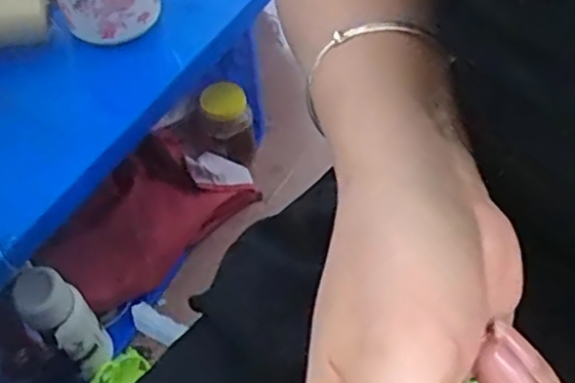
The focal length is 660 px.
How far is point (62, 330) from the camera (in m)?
0.82
